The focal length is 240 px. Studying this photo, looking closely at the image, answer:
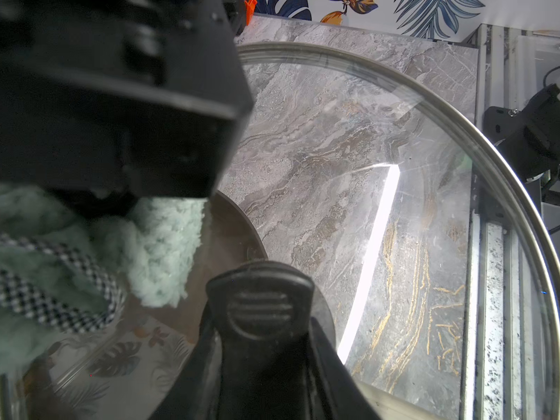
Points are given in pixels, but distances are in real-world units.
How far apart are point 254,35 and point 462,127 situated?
51.4 cm

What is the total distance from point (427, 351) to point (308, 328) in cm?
32.2

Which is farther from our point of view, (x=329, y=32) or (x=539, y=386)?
(x=329, y=32)

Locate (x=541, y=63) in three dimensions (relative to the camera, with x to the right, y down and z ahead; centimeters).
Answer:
(47.9, -25.2, 44.8)

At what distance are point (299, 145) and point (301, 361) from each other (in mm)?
371

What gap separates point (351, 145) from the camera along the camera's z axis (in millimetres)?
410

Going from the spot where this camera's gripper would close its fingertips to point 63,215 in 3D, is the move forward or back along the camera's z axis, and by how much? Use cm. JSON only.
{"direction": "back", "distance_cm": 1.8}

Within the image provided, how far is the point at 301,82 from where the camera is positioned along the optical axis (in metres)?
0.460

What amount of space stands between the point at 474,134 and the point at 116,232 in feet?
0.605

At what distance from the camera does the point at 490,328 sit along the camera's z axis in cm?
32.2

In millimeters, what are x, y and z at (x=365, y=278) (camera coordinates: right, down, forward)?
(120, 90, 345)

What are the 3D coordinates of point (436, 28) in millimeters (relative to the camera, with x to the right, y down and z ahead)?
(329, -359, 499)

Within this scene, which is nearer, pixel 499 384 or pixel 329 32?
pixel 499 384

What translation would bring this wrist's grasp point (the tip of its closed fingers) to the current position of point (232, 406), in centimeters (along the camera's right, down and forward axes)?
(-0.9, 1.0, -2.4)

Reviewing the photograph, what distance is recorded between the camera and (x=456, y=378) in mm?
308

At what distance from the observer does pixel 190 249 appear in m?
0.099

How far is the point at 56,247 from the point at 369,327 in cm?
34.4

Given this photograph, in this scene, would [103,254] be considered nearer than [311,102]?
Yes

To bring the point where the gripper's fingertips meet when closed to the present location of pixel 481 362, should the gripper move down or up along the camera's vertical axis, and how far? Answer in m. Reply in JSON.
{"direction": "down", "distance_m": 0.128}

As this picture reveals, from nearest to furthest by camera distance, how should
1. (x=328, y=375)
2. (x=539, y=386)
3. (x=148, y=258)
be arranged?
(x=328, y=375)
(x=148, y=258)
(x=539, y=386)

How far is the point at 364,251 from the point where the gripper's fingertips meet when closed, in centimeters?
28.9

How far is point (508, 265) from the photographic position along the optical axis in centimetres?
34.1

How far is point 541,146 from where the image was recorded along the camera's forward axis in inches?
11.86

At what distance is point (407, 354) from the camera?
12.46 inches

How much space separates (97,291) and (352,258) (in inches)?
12.82

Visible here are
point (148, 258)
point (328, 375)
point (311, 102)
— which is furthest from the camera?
point (311, 102)

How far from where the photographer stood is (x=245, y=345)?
0.249 ft
